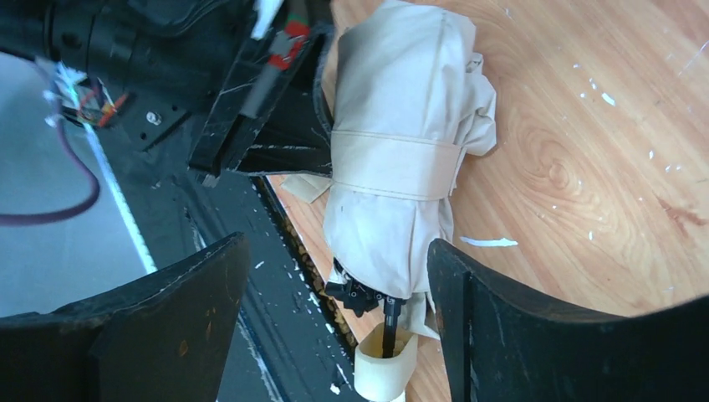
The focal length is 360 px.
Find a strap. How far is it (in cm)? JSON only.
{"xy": [397, 167], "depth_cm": 17.5}
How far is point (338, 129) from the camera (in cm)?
19.1
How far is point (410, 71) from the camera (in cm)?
16.9
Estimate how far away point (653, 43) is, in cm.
19.9
